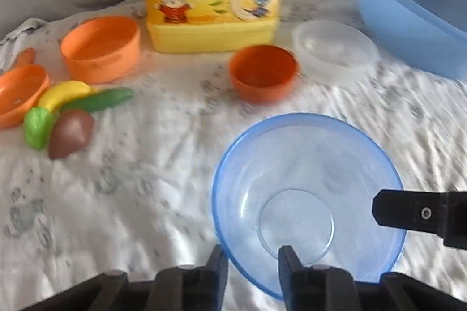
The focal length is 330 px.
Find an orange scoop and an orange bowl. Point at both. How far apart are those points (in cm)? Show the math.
Orange scoop: pixel (13, 94), depth ≈ 30.4 cm
Orange bowl: pixel (264, 71), depth ≈ 32.2 cm
Offset across the image ≈ 28.8 cm
Depth offset = 32.2 − 30.4 = 1.8 cm
Distance = √(offset across the image² + depth offset²) = √(28.8² + 1.8²) = 28.9 cm
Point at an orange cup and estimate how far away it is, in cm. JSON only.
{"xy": [100, 47], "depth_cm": 34.6}
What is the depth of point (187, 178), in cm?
26.4
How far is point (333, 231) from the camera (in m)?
0.166
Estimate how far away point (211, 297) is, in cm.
10.1
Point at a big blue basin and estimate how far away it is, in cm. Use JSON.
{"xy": [437, 4], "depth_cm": 45.1}
